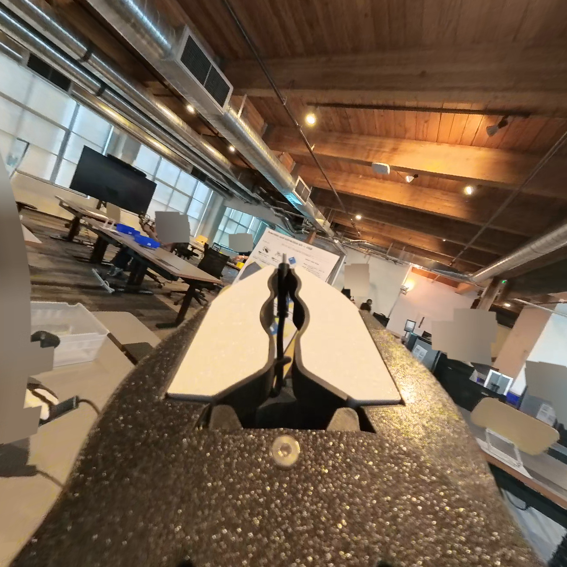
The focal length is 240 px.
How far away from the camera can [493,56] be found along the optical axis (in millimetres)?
1822

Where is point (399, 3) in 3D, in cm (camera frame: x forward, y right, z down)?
(183.4, 89.2, -216.2)

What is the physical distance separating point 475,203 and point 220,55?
4.316m

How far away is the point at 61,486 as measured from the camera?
0.409 metres

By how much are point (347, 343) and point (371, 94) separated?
297.7 cm

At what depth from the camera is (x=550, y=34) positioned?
5.419ft

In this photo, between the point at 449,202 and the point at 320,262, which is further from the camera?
the point at 449,202

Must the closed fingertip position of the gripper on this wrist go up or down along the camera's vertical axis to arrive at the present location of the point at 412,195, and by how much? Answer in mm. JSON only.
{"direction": "up", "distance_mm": 1556}

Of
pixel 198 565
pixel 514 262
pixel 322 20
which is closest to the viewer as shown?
pixel 198 565

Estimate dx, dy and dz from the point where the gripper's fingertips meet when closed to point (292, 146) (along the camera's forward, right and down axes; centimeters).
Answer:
(392.5, 14.8, -233.9)

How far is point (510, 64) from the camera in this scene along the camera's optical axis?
5.812 ft

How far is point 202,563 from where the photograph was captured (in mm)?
37

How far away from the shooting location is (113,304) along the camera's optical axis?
2.870 metres

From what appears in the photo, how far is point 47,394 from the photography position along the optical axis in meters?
0.423

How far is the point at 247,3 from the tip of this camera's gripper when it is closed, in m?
3.514

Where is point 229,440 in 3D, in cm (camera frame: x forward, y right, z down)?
(5.1, -1.2, 3.4)

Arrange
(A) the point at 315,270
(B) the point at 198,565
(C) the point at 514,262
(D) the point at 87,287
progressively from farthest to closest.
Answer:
(C) the point at 514,262 → (D) the point at 87,287 → (A) the point at 315,270 → (B) the point at 198,565

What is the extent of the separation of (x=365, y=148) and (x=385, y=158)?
13.71 inches

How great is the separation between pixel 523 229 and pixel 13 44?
8.935 m

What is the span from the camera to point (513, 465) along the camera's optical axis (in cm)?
126.5

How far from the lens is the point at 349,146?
3.595 metres

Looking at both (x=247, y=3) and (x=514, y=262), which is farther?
(x=514, y=262)

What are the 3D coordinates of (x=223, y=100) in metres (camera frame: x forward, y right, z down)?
(2.745, -0.687, -2.108)

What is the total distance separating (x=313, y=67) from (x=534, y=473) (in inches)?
147.10

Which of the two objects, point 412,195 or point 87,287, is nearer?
point 87,287

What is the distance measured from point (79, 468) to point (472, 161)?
12.893 ft

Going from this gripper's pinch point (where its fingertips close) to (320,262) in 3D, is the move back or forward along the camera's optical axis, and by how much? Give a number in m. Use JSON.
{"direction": "forward", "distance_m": 0.570}
